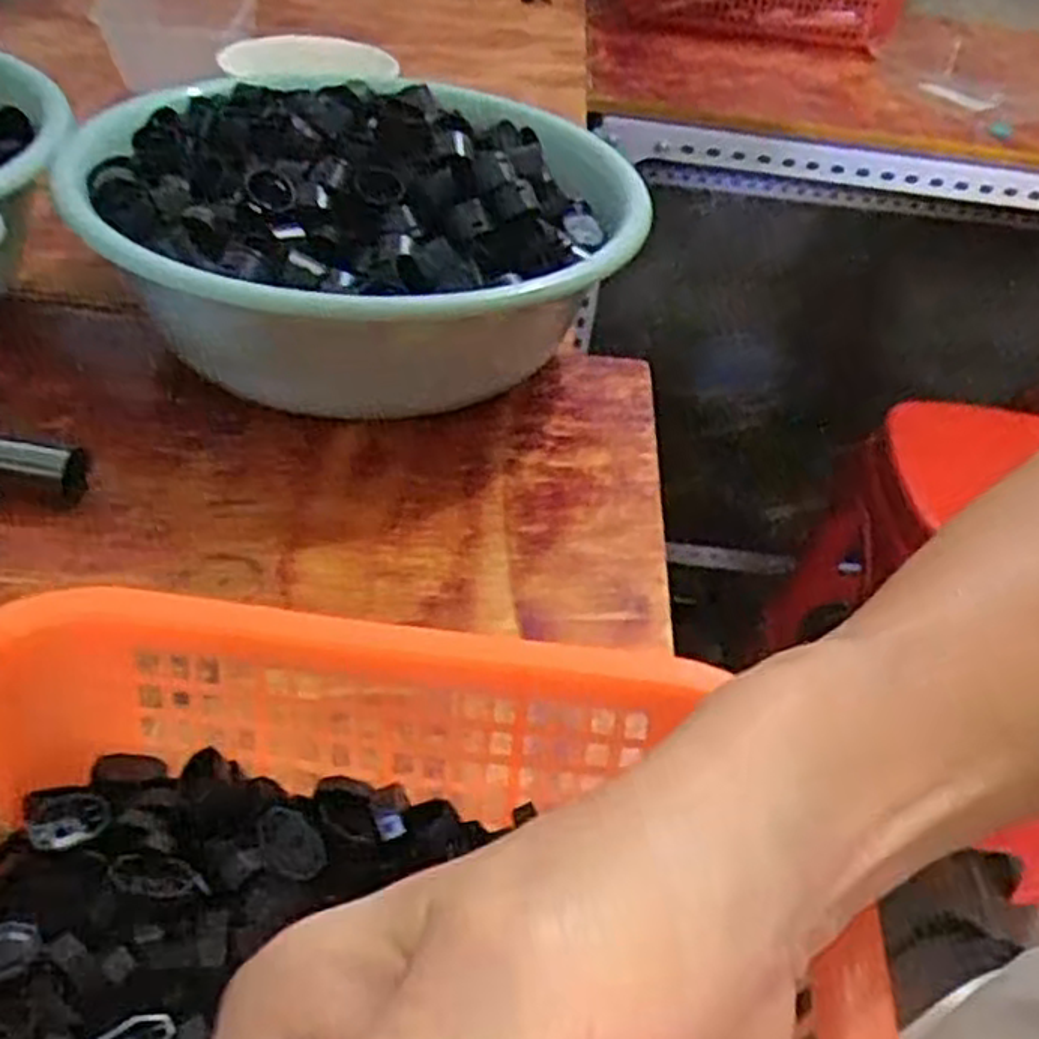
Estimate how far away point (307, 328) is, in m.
0.483
